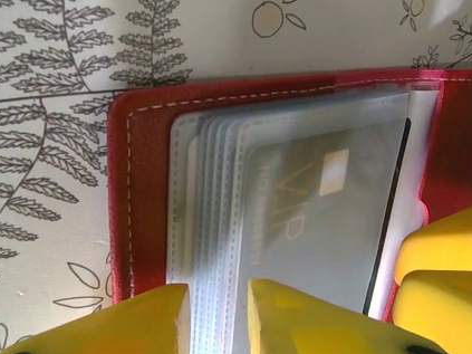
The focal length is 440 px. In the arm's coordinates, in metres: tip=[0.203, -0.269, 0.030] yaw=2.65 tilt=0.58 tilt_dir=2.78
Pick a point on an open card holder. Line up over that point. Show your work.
Open card holder: pixel (143, 187)
Spot straight below the gripper: (210, 293)
Offset right in the picture ≈ -0.010 m
Offset up in the picture ≈ 0.027 m
Picture right, in the arm's axes = (cos(yaw), sin(yaw)) = (cos(2.65), sin(2.65)) = (-0.882, 0.472)
Picture up, in the arm's axes = (-sin(yaw), cos(yaw)) = (-0.472, -0.882)
Move = offset right × picture right + offset up × picture up = -0.010 × (-0.882, 0.472) + 0.027 × (-0.472, -0.882) = (-0.004, -0.029) m
New position = tip + move = (0.203, -0.269) + (-0.004, -0.029) = (0.199, -0.298) m
Length of the move = √((-0.004)² + (-0.029)²) = 0.029 m
Already lined up (within 0.02 m)? 0.029 ≥ 0.02, so no
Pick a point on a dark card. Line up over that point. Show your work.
Dark card: pixel (319, 199)
Spot straight below the gripper: (210, 293)
Offset right in the picture ≈ 0.030 m
Offset up in the picture ≈ 0.015 m
Picture right, in the arm's axes = (cos(yaw), sin(yaw)) = (cos(2.65), sin(2.65)) = (-0.882, 0.472)
Picture up, in the arm's axes = (-sin(yaw), cos(yaw)) = (-0.472, -0.882)
Move = offset right × picture right + offset up × picture up = 0.030 × (-0.882, 0.472) + 0.015 × (-0.472, -0.882) = (-0.034, 0.001) m
New position = tip + move = (0.203, -0.269) + (-0.034, 0.001) = (0.169, -0.268) m
Length of the move = √((-0.034)² + 0.001²) = 0.034 m
Already lined up (within 0.02 m)? 0.034 ≥ 0.02, so no
